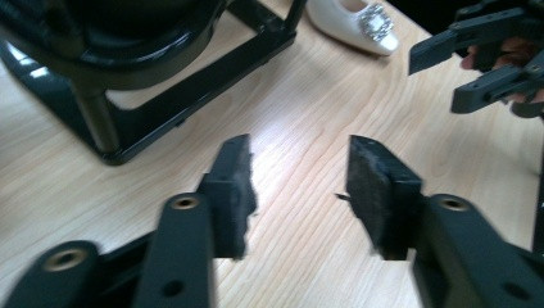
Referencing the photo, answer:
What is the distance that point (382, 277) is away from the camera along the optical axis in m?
0.237

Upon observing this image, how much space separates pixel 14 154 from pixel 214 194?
0.209 m

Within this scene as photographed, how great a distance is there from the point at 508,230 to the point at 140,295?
1.285 feet

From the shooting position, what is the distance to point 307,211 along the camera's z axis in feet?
0.808

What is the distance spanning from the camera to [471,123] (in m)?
0.387

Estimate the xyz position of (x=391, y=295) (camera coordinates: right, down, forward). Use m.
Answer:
(0.100, 0.118, 0.231)

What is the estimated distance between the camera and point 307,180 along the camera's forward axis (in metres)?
0.262

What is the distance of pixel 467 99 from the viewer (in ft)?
0.617

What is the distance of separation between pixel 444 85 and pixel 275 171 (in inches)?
12.74

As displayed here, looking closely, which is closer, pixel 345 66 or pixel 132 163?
pixel 132 163

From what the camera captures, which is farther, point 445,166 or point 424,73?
point 424,73

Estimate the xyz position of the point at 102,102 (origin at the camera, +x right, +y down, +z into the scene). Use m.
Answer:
(-0.103, -0.032, 0.168)

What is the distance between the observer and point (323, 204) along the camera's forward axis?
25.4 centimetres

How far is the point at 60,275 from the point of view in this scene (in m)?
0.054

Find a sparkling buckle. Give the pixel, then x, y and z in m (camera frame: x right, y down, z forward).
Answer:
[376, 22], at (0.138, -0.174, 0.365)

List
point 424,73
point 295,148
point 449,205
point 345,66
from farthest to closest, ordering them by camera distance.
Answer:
point 424,73 → point 345,66 → point 295,148 → point 449,205

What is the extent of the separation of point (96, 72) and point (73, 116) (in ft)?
0.347

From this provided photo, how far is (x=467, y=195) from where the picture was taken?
1.038 ft
